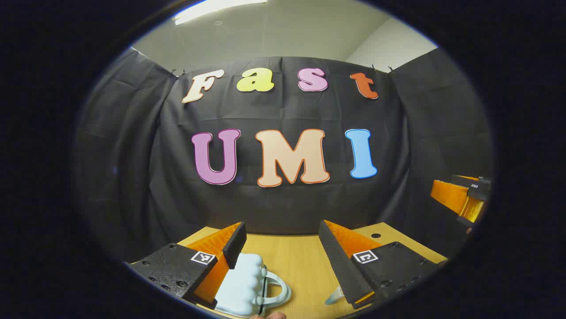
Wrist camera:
When the table at column 296, row 261 and the spot at column 297, row 95 are compared by camera distance, the farther is the spot at column 297, row 95.
In camera coordinates, the spot at column 393, row 192 has a depth of 654 mm.
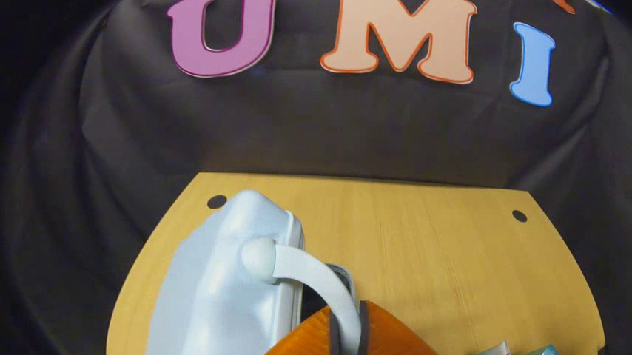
When the wooden table at column 443, row 262 and the spot at column 244, row 108 are compared by camera distance, the farther is the spot at column 244, row 108.
In camera coordinates, the spot at column 506, row 299 has a depth of 288 mm.
